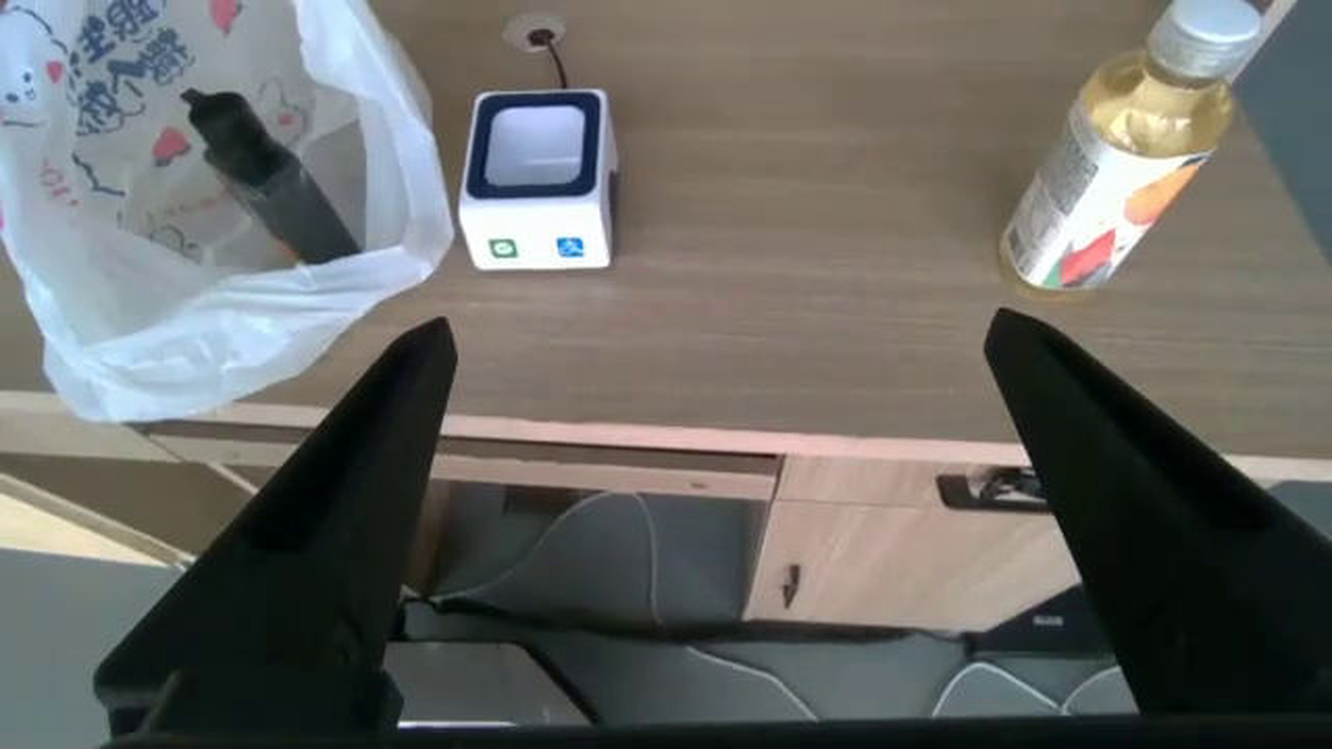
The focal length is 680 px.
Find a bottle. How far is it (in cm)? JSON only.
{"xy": [1116, 155], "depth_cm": 35.1}
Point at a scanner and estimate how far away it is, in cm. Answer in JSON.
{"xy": [538, 177], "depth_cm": 44.3}
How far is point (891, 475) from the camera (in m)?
0.483
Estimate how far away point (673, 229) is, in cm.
49.4
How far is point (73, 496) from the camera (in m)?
0.766
